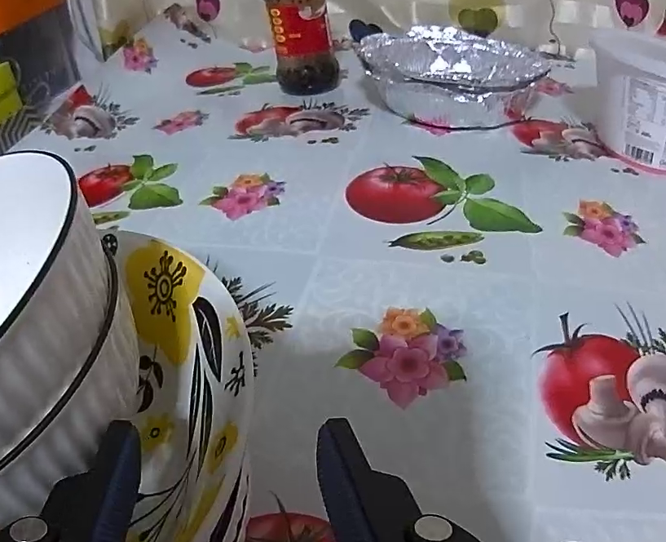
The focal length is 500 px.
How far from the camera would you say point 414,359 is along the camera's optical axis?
0.748 feet

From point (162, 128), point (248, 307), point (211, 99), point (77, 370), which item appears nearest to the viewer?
point (77, 370)

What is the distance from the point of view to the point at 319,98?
0.474m

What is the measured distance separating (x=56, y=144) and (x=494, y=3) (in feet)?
1.723

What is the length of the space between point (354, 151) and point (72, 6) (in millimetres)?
563

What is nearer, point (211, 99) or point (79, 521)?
point (79, 521)

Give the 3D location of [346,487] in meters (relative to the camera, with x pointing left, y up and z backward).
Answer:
(-0.004, -0.042, -0.092)

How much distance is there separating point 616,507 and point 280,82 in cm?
46.8

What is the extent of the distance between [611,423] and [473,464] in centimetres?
7.0

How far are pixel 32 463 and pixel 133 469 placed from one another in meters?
0.022

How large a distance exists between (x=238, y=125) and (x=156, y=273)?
30.8cm

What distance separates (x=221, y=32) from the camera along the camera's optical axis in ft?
2.046

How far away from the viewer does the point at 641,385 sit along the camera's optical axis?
20.3cm

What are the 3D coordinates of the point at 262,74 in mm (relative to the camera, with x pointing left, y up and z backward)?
(74, 232, -557)

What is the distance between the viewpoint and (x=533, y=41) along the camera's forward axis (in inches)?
21.73

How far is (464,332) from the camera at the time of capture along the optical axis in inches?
9.34

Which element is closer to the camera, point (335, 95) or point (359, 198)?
point (359, 198)

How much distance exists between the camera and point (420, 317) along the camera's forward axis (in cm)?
24.7

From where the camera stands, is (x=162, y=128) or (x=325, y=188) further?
(x=162, y=128)

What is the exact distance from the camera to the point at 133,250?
169mm

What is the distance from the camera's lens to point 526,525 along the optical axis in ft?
0.536

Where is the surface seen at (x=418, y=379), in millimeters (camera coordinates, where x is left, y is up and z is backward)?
(-39, -47, -219)

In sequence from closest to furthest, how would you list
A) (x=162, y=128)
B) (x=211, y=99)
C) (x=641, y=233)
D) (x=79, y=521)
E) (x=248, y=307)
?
(x=79, y=521), (x=248, y=307), (x=641, y=233), (x=162, y=128), (x=211, y=99)
